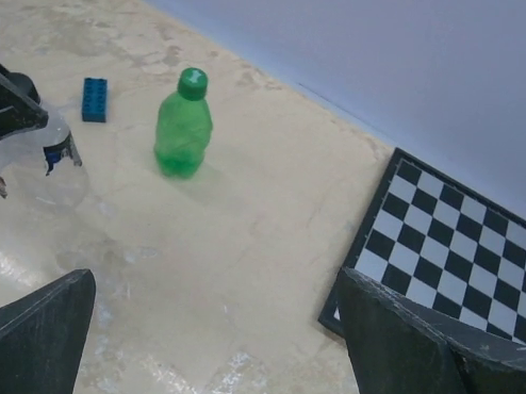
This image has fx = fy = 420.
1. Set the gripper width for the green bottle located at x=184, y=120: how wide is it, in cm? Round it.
6 centimeters
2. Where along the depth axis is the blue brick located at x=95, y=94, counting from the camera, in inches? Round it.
23 inches
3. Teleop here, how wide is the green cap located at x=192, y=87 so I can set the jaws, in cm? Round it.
3 centimeters
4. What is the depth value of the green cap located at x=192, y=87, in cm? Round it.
43 centimeters
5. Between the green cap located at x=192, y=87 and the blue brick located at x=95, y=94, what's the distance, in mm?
208 millimeters
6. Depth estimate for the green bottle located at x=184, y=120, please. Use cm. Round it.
46 centimeters
